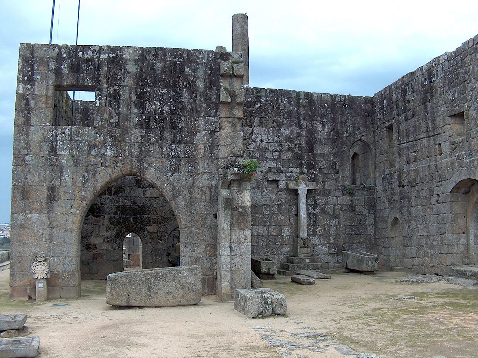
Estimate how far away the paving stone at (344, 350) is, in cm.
525.8
